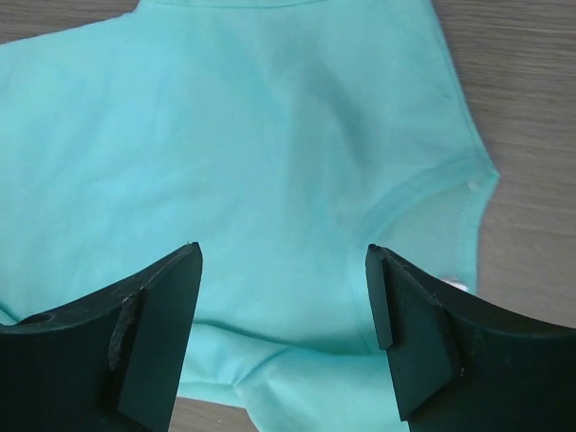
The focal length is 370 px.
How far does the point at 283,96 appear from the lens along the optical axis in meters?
0.258

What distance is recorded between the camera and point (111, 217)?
0.319 m

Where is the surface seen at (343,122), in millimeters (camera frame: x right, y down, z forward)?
(37, -64, 251)

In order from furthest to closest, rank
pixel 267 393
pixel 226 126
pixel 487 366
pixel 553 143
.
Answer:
pixel 267 393 → pixel 226 126 → pixel 553 143 → pixel 487 366

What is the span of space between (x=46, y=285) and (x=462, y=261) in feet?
1.206

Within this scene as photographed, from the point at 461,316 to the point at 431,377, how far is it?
0.80 inches

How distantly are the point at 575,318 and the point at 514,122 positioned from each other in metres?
0.135

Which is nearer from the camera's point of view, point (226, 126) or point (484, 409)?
point (484, 409)

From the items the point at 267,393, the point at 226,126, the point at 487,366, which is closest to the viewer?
the point at 487,366

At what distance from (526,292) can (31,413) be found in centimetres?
27.4

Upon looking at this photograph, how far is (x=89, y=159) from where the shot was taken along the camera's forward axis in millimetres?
312

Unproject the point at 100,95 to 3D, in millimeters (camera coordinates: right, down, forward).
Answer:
(-151, -97, 296)

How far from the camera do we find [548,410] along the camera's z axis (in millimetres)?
53

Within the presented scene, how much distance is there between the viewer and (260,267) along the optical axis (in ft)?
0.953

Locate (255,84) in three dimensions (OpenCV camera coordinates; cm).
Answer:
(-2.3, -9.3, 26.1)

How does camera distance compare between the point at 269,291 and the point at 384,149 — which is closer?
the point at 384,149

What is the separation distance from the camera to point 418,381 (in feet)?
0.314

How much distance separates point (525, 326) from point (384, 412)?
24.5 cm

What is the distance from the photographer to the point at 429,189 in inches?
9.72

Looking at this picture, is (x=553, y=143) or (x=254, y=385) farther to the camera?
(x=254, y=385)

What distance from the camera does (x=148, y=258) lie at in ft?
1.039

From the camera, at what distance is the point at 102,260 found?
0.332 meters

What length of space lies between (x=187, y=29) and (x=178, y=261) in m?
0.210
